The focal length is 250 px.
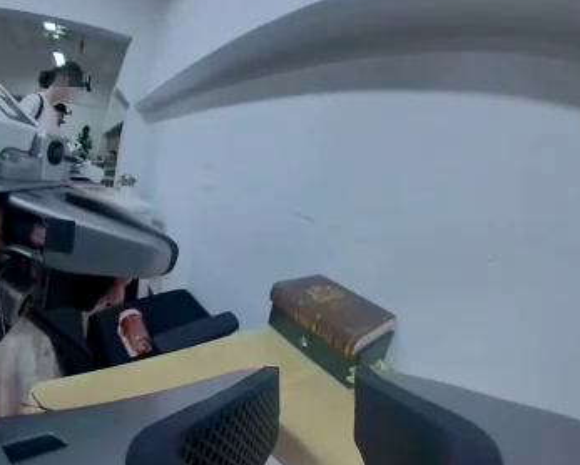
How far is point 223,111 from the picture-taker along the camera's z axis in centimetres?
99.8

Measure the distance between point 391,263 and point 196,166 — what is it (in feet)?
3.290

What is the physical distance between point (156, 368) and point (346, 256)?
1.479 feet

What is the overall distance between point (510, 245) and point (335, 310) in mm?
345

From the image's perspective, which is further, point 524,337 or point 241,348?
point 241,348

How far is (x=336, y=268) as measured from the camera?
0.606 metres

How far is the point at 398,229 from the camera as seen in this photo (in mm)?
493

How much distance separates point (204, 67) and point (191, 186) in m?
0.537

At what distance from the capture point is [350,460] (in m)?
0.269

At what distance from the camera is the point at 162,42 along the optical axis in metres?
1.355

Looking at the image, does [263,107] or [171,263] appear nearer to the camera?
[171,263]

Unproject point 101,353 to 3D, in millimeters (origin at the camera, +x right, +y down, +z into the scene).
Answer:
(-620, 379, 688)

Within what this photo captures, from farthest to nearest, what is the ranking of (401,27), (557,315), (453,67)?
(401,27) → (453,67) → (557,315)

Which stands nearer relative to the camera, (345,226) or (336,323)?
(336,323)

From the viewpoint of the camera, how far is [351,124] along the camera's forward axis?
57.2 centimetres

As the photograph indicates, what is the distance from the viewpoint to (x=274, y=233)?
30.24 inches

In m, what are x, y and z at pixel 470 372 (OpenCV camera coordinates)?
(0.340, 0.271, 0.373)

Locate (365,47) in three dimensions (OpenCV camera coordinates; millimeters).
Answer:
(174, -464, 535)

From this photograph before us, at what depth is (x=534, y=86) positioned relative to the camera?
0.289m

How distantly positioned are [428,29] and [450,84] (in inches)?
6.03

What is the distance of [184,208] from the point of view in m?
1.262

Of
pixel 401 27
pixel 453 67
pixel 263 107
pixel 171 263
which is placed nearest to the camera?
pixel 171 263

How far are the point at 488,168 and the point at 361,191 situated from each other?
0.270m
